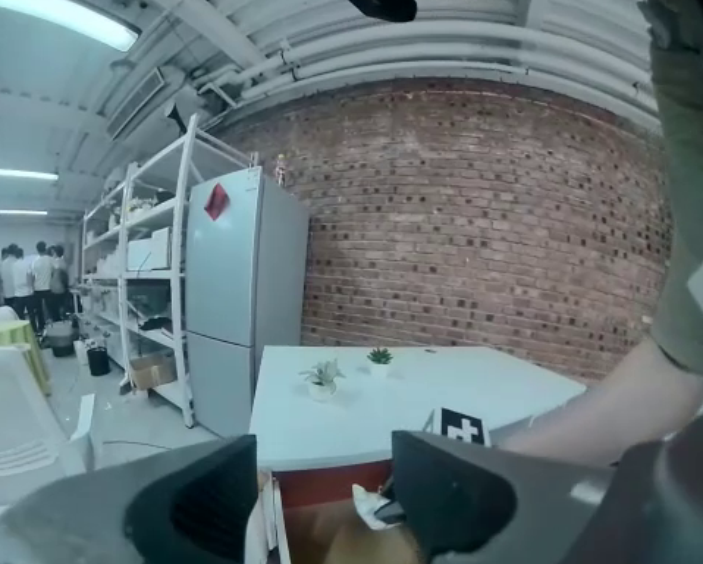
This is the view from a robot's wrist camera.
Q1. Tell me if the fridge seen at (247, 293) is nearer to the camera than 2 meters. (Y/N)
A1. Y

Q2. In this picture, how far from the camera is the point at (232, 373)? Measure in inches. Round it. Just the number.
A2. 37

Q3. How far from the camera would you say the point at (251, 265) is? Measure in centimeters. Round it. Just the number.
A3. 92

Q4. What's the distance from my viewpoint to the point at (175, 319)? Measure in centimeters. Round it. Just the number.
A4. 101

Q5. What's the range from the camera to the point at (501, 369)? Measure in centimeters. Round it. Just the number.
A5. 79

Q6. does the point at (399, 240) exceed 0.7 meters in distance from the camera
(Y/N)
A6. Y

